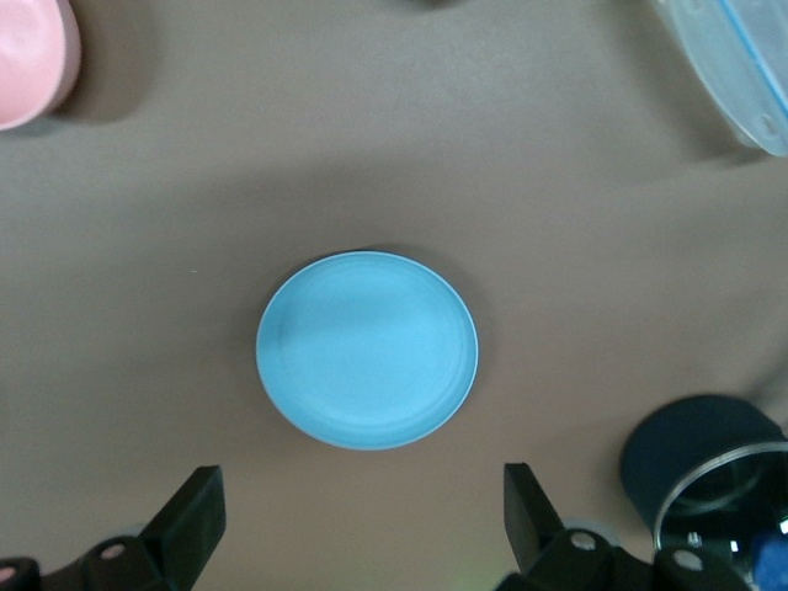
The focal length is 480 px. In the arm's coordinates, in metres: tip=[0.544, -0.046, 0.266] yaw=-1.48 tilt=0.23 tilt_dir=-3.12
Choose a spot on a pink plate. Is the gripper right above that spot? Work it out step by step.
Pink plate: pixel (40, 33)
Going straight down, the gripper lands at: (385, 260)
Gap right in the image ≈ -0.248 m
Gap up in the image ≈ 0.178 m
Image right, in the arm's axes = (cos(yaw), sin(yaw)) = (cos(-1.48), sin(-1.48)) = (0.091, -0.996)
Image up, in the arm's axes = (-sin(yaw), cos(yaw)) = (0.996, 0.091)
Move = gap right * image right + gap up * image up = -0.248 * (0.091, -0.996) + 0.178 * (0.996, 0.091) = (0.155, 0.263) m
New position = tip + move = (0.544, -0.046) + (0.155, 0.263) = (0.699, 0.217) m
Distance to move = sqrt(0.155^2 + 0.263^2) = 0.305 m
Lined up (within 0.02 m)? 0.305 >= 0.02, so no
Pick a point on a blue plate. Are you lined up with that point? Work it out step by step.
Blue plate: pixel (367, 345)
Going straight down, the gripper lands at: (385, 260)
Gap right in the image ≈ -0.020 m
Gap up in the image ≈ -0.083 m
Image right, in the arm's axes = (cos(yaw), sin(yaw)) = (cos(-1.48), sin(-1.48)) = (0.091, -0.996)
Image up, in the arm's axes = (-sin(yaw), cos(yaw)) = (0.996, 0.091)
Move = gap right * image right + gap up * image up = -0.020 * (0.091, -0.996) + (-0.083) * (0.996, 0.091) = (-0.084, 0.012) m
New position = tip + move = (0.544, -0.046) + (-0.084, 0.012) = (0.460, -0.034) m
Distance to move = sqrt((-0.084)^2 + 0.012^2) = 0.085 m
Lined up (within 0.02 m)? 0.085 >= 0.02, so no
